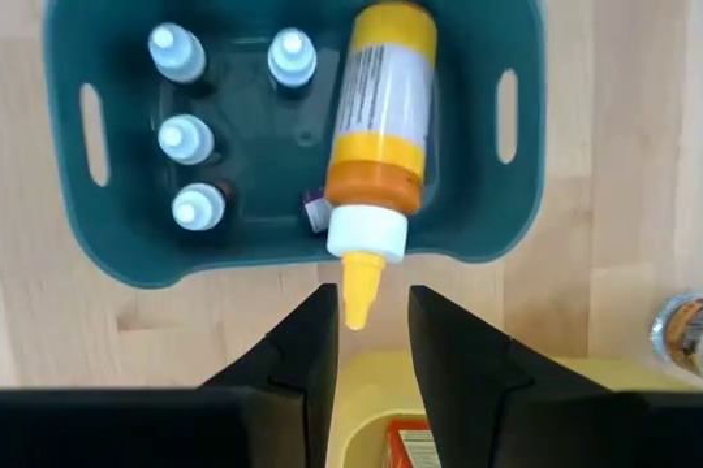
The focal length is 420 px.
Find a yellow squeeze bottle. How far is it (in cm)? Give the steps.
Location: (378, 111)
Edge pixels: (330, 161), (424, 170)
Size in the image = √((424 − 330)² + (170 − 161)²) = 94 px
Real size ≈ 3.3 cm
Distance = focal length × real size / size in the image = 420 × 3.3 / 94 = 14.7 cm
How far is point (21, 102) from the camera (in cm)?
17.7
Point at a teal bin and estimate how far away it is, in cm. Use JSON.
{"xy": [119, 247], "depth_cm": 14.0}
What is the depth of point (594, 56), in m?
0.203
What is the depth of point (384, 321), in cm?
21.0
